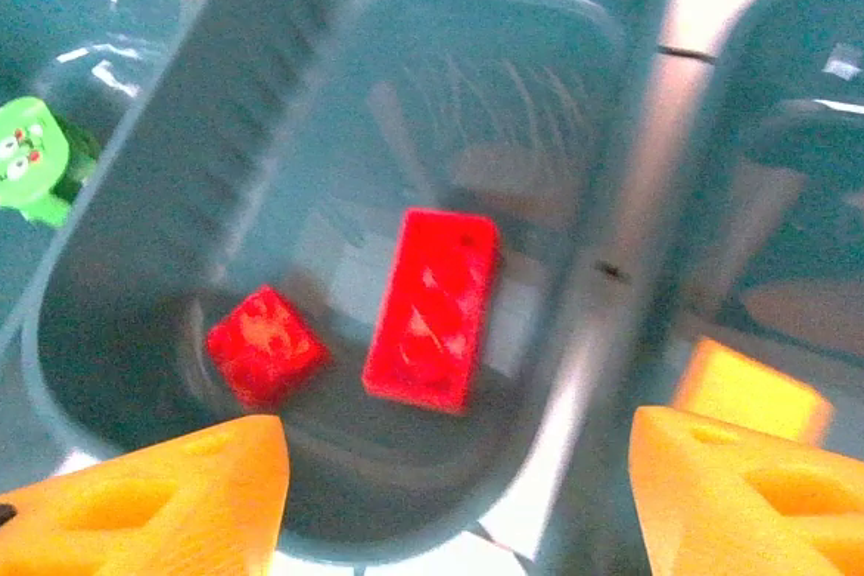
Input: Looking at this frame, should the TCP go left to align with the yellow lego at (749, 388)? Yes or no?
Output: no
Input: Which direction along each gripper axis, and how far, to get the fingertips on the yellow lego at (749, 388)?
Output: right 0.080 m, down 0.036 m, forward 0.053 m
